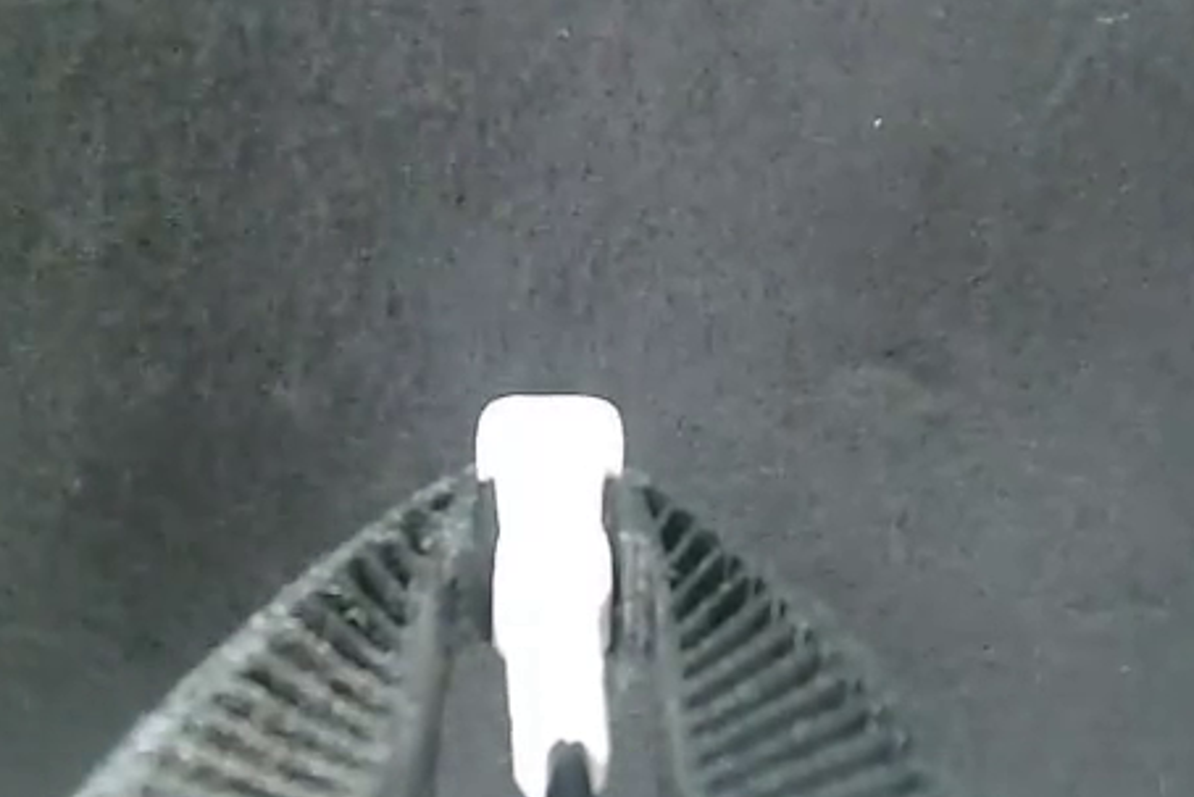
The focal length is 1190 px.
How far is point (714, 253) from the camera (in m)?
0.19
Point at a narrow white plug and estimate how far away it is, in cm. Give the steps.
Location: (553, 572)
Edge pixels: (550, 395), (550, 748)
Span in pixels = 748 - 395 = 353 px
Real span ≈ 3.9 cm
Depth = focal length · real span / span in pixels = 1190 · 3.9 / 353 = 13.1 cm
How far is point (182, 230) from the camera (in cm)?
19.5
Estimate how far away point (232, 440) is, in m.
0.20
